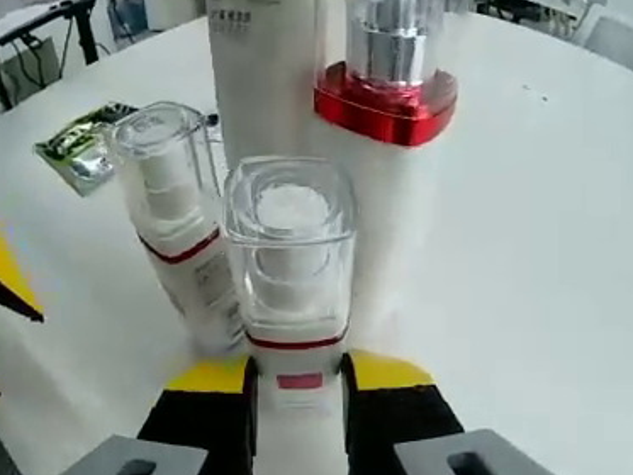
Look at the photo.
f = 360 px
What's the depth to the surface at (508, 311)? Answer: 7.4 inches
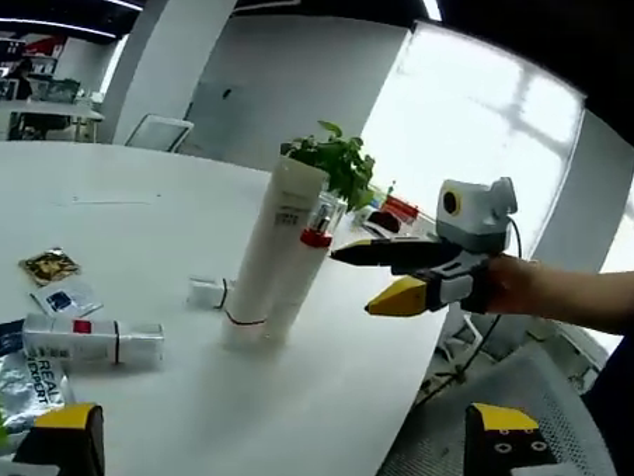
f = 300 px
What's the depth to the surface at (333, 309)? Answer: 17.8 inches
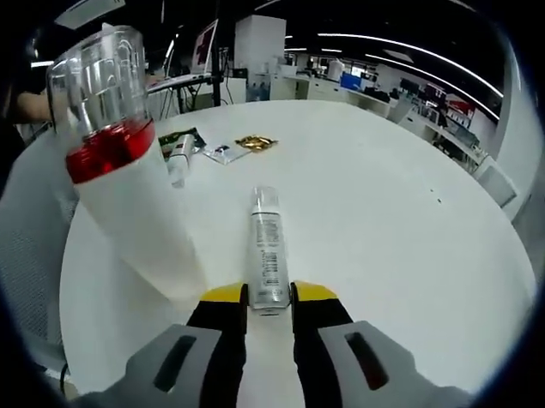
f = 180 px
What's the depth to the surface at (314, 232)? Answer: 7.2 inches
